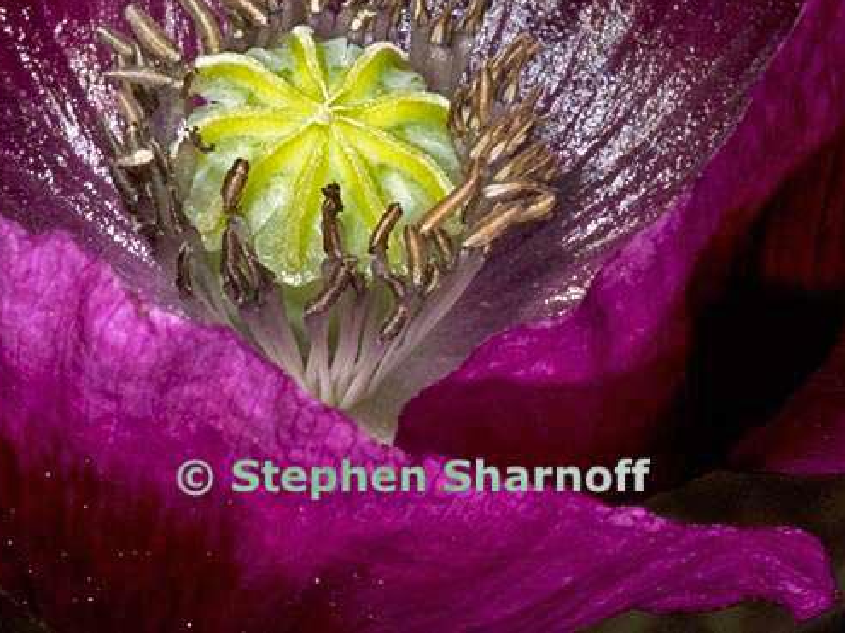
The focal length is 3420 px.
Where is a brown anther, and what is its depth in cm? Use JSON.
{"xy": [197, 12], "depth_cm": 17.1}
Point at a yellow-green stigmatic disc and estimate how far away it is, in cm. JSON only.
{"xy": [316, 144], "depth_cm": 16.2}
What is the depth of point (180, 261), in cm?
15.9
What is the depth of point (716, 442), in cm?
14.2
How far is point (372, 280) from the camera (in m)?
0.160
